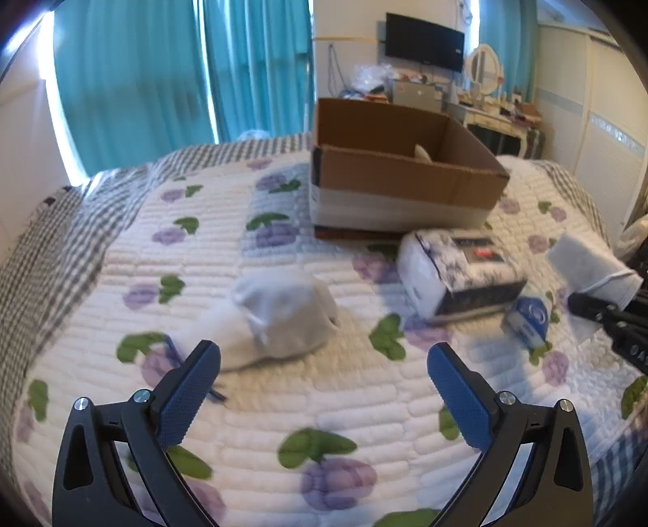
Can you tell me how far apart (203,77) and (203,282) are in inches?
84.59

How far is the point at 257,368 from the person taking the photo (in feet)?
0.573

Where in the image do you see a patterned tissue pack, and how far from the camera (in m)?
(457, 267), 0.181 m

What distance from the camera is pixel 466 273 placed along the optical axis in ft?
0.582

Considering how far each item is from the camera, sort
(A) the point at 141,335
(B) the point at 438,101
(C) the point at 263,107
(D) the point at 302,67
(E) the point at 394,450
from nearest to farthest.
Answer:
1. (E) the point at 394,450
2. (A) the point at 141,335
3. (B) the point at 438,101
4. (D) the point at 302,67
5. (C) the point at 263,107

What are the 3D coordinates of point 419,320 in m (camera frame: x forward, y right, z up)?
(0.204, 0.085, -0.041)

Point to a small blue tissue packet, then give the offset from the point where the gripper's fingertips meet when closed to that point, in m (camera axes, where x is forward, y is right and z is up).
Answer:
[526,320], offset (0.045, 0.195, -0.010)

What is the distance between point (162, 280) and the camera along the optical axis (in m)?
0.222

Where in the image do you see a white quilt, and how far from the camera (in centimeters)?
[324,405], 15.7 centimeters

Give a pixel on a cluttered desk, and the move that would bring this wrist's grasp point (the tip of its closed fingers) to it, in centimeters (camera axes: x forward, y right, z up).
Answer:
[486, 109], offset (126.7, 135.9, 138.9)

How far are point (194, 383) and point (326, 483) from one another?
4.28 inches

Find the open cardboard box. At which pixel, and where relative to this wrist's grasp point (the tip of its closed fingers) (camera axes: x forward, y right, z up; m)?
[405, 178], offset (0.076, 0.075, 0.120)

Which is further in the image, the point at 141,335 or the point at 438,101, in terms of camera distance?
the point at 438,101

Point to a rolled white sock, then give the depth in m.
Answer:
(280, 316), 0.152 m

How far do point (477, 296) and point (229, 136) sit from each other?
7.607ft

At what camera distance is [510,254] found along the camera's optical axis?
19.8cm

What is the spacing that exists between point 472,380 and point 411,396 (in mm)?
101

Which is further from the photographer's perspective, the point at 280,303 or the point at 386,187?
the point at 386,187

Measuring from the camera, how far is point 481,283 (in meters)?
0.173

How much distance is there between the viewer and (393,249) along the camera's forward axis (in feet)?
0.887

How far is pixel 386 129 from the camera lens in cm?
33.2

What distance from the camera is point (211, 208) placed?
12.29 inches

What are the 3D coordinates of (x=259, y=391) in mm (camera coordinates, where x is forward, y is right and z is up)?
(162, -45, -85)
